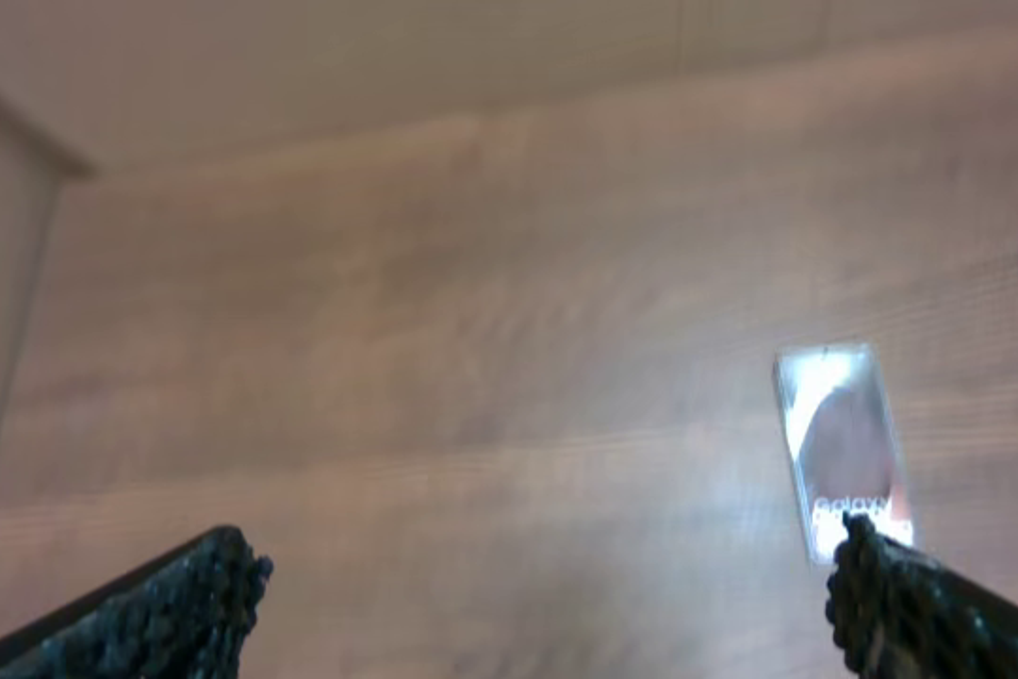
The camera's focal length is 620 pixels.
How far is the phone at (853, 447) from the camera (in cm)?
49.1
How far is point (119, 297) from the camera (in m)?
0.651
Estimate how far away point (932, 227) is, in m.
0.551
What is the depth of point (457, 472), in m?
0.531
